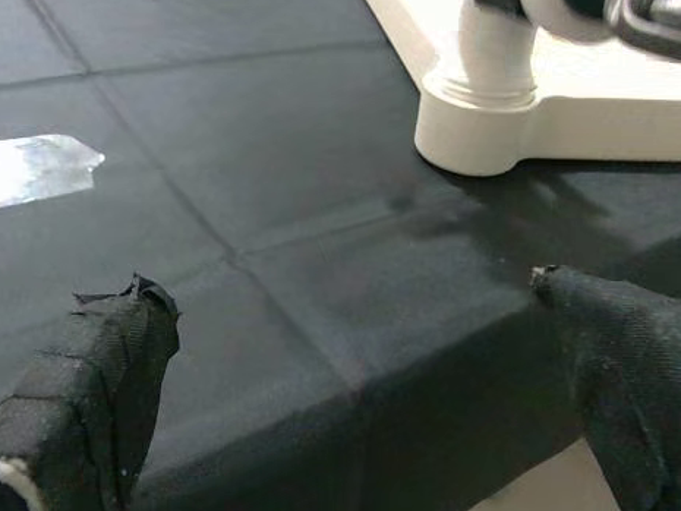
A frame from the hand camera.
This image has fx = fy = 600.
Query: Check: the surface at 148,142 nearer than 20cm to camera?
Result: no
Query: the depth at the surface at 344,410, in cm? Number only.
Result: 18.9
Query: How far is the surface at 84,147 from where the picture was taken, in cm? Number only.
Result: 29.2
